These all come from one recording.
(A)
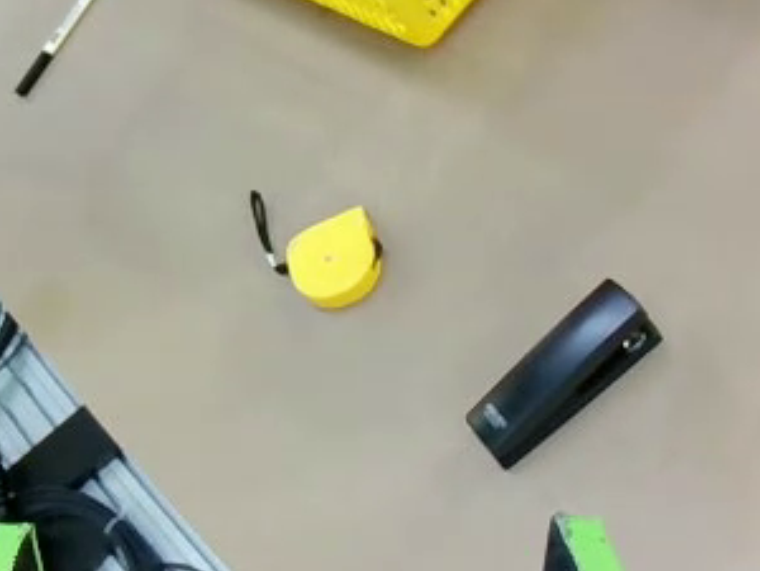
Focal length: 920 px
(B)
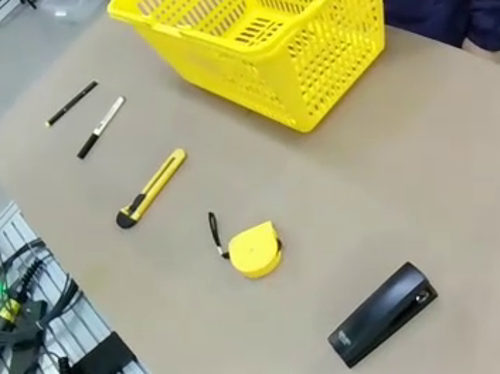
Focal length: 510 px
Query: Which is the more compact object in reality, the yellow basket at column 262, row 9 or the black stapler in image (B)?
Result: The black stapler.
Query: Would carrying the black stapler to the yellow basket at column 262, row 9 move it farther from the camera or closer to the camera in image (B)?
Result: Farther.
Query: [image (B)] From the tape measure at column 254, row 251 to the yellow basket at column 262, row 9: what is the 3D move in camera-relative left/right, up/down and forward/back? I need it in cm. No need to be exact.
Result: 3 centimeters to the right, 41 centimeters up, 24 centimeters forward.
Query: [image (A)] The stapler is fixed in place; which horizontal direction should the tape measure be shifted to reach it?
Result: Right.
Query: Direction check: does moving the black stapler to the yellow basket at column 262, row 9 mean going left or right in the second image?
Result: Left.
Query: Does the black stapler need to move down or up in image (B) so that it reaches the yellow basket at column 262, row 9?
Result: Up.
